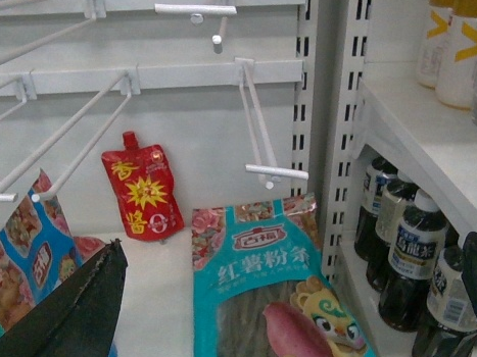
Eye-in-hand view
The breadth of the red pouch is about 4 inches.
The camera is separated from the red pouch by 24 inches.
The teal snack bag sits 18 inches from the camera.
